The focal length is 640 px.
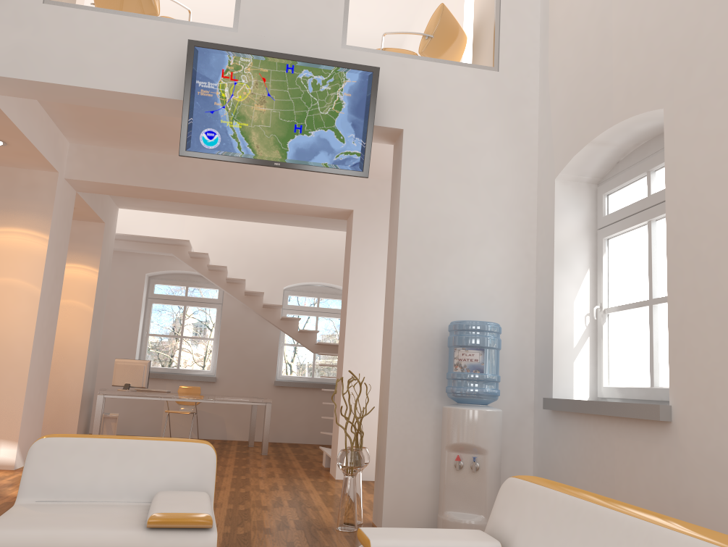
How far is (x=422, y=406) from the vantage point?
4691 millimetres

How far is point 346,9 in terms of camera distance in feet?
16.8

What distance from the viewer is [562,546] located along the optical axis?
2.21 m

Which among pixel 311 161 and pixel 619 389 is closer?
pixel 619 389

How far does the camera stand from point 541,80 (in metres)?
5.24

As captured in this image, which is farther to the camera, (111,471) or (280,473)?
(280,473)

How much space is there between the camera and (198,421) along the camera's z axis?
413 inches

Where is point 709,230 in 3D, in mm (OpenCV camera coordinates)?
(1678, -207, 3114)

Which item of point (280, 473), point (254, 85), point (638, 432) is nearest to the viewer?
point (638, 432)

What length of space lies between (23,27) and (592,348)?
4.72m

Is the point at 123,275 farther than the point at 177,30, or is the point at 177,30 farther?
the point at 123,275

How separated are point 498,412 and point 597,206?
174 centimetres

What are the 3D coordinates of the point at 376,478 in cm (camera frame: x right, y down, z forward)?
(10, 154, 482)

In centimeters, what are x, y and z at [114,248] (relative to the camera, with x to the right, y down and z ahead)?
(-392, -39, 1010)

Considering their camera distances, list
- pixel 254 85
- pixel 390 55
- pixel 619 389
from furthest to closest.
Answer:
1. pixel 390 55
2. pixel 254 85
3. pixel 619 389

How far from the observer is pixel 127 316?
1054 cm

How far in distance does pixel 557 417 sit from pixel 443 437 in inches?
31.8

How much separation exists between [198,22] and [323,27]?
95 cm

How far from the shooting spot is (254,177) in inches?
286

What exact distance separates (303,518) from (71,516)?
228 cm

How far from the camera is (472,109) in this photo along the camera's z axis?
16.9 feet

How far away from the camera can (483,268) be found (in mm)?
4945

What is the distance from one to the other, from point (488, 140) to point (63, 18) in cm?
331
